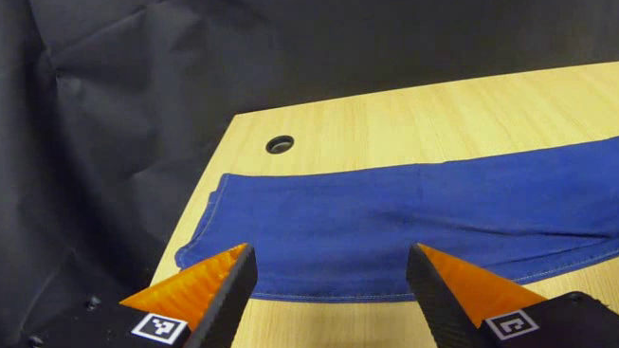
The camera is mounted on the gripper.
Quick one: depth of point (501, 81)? Roughly 0.47 m
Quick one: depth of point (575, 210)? Roughly 0.26 m
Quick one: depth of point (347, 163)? Roughly 0.44 m
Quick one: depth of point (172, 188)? Roughly 0.71 m
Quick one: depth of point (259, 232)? Roughly 0.39 m
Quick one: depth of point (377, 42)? Roughly 0.45 m
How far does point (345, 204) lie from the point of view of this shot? Roughly 0.39 m
